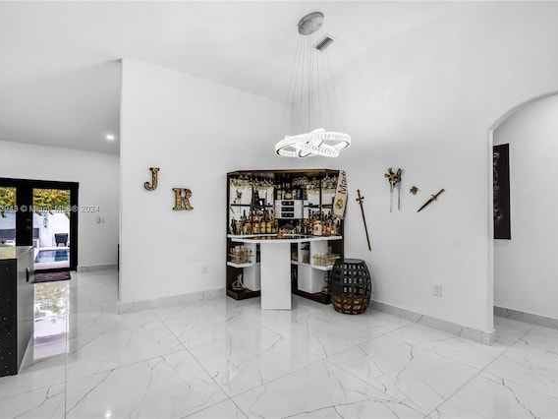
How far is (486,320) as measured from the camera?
9.23 ft

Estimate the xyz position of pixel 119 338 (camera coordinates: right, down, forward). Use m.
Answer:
(-1.55, 1.26, 3.03)

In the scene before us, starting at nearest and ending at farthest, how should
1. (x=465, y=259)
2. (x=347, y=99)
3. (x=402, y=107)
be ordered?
(x=465, y=259) → (x=402, y=107) → (x=347, y=99)

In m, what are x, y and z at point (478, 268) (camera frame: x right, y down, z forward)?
(1.93, 0.56, 2.89)

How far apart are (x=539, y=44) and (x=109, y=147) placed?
787 centimetres

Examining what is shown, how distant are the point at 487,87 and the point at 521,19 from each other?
0.57m

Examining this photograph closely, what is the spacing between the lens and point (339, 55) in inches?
155

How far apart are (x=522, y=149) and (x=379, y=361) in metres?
2.94

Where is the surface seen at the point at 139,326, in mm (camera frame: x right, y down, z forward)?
(-1515, 1273, 3388)

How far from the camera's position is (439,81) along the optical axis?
321 centimetres

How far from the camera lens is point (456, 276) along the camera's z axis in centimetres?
305

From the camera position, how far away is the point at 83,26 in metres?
3.21

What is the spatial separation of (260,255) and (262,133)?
207 centimetres

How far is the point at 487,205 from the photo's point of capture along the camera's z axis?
2.84m

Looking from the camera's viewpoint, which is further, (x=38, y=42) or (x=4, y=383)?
(x=38, y=42)

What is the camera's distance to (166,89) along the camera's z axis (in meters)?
4.15

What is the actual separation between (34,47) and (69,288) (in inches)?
151

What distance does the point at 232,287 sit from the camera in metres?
4.59

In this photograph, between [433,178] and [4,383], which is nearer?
[4,383]

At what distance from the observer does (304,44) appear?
3649mm

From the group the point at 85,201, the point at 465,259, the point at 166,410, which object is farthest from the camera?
the point at 85,201

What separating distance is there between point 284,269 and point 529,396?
8.38ft
